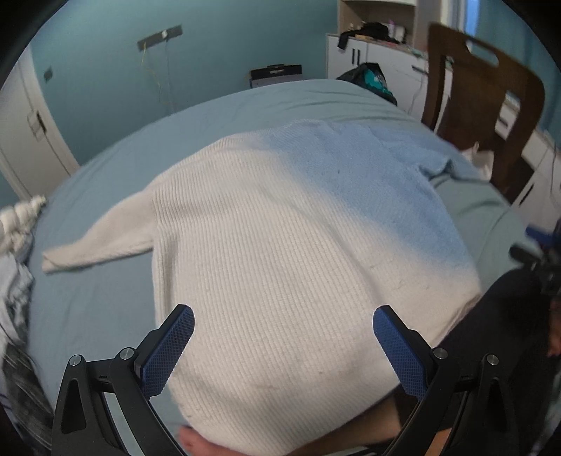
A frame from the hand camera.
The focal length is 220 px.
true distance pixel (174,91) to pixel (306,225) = 1710 mm.
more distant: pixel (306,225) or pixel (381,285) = Pixel (306,225).
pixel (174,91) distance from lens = 1256 mm.
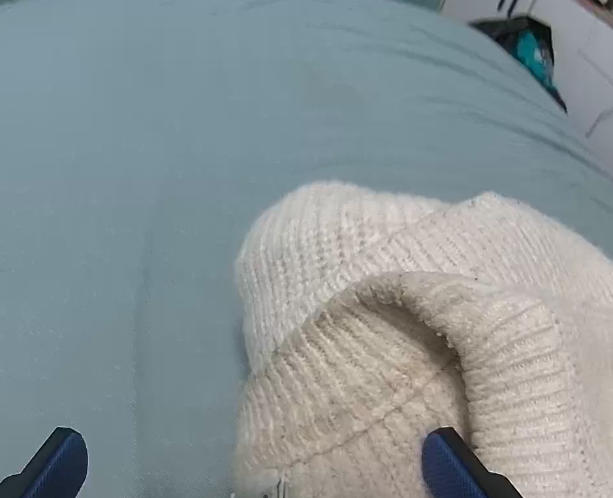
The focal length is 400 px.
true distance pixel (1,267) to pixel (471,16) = 1827 mm.
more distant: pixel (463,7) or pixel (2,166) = Pixel (463,7).
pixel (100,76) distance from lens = 337 mm.
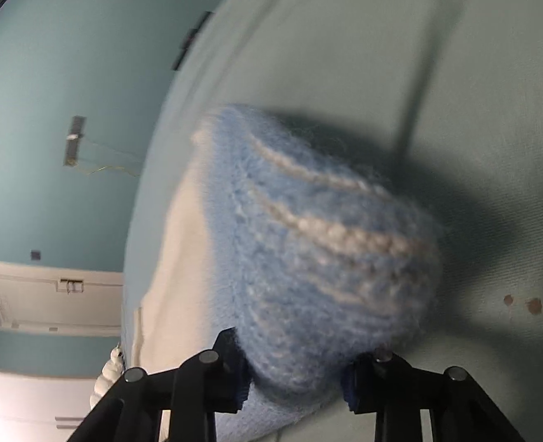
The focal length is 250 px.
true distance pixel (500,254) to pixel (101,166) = 1931 mm.
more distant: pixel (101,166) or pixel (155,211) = Pixel (101,166).
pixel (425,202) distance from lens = 104 mm.
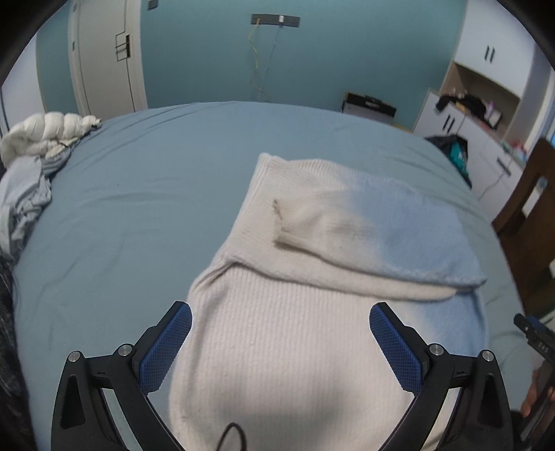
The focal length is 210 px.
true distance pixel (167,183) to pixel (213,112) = 413 mm.
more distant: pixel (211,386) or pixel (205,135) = Pixel (205,135).
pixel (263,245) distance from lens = 318 mm.
